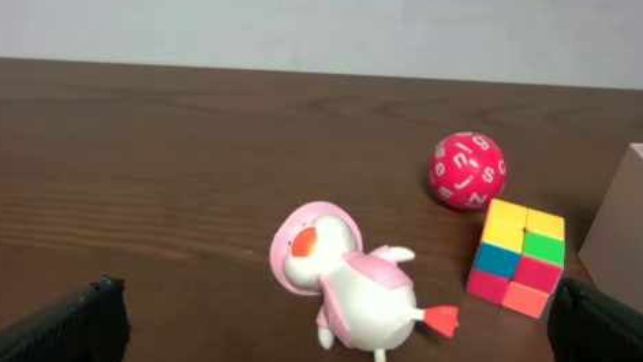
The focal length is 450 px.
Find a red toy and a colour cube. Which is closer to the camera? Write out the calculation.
Red toy: at (467, 167), depth: about 34.5 cm
Colour cube: at (515, 273), depth: about 27.8 cm
Compare the depths: 27.8 < 34.5
Answer: colour cube
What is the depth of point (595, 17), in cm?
55.8
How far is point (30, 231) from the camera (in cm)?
33.5
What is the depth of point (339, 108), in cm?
52.7
